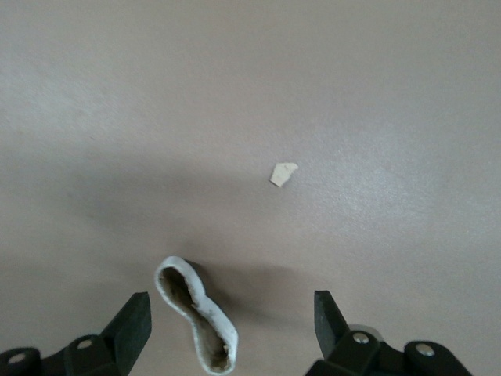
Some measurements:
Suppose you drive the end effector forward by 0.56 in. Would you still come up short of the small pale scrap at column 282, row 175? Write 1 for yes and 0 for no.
1

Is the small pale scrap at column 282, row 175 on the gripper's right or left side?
Right.

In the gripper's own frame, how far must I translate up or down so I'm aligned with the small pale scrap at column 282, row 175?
2.6 in up.

